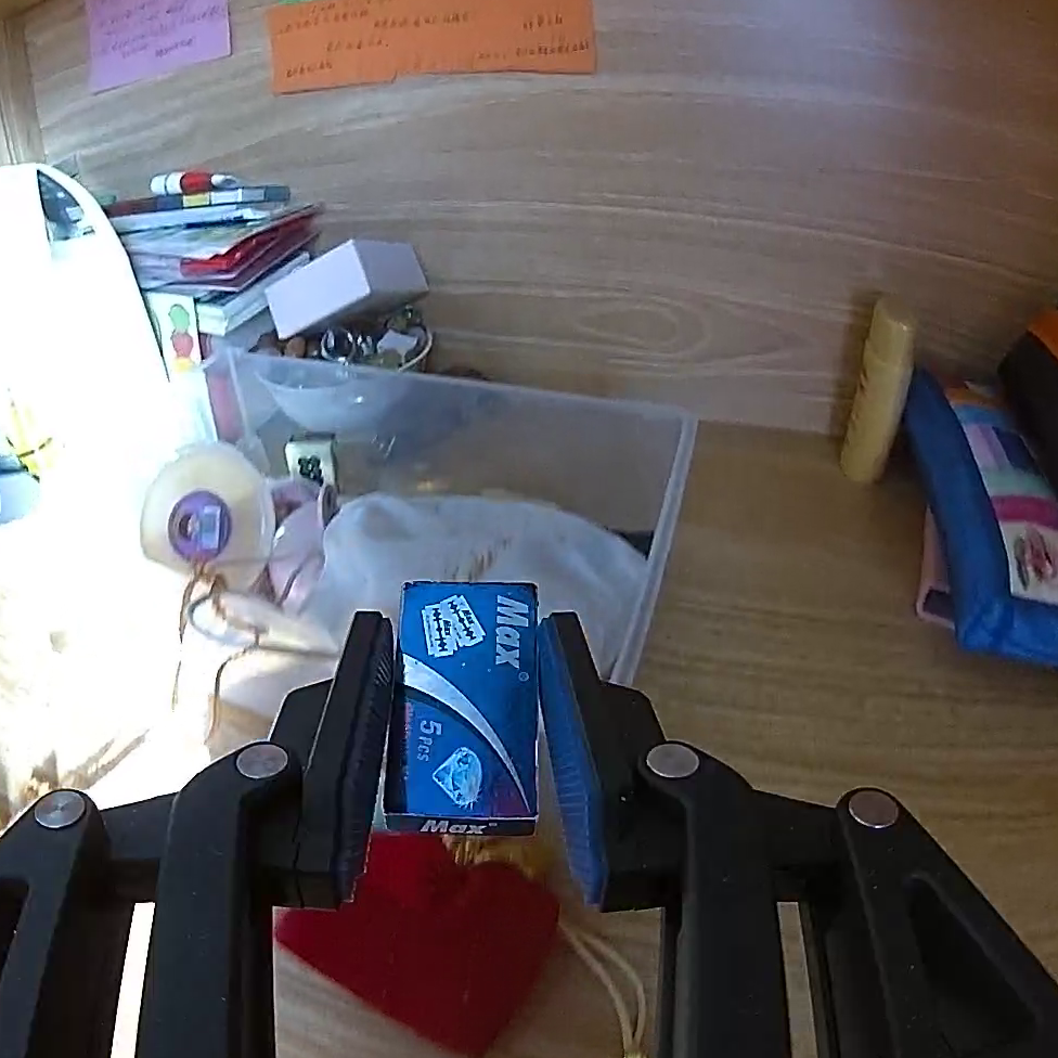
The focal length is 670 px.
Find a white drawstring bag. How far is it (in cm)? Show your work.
Position in the image: (481, 547)
Endpoints: (320, 551), (646, 598)
Size in pixels = √((646 − 320)² + (598 − 551)²) = 329 px
Actual size ≈ 10.9 cm
Distance = focal length × actual size ÷ size in pixels = 670 × 10.9 ÷ 329 = 22.2 cm
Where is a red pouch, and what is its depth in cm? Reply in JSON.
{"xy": [438, 959], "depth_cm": 15.2}
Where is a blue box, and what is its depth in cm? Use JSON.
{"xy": [467, 707], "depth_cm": 10.9}
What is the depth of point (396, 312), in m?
0.416
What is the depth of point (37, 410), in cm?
41.1
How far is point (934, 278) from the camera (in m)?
0.300
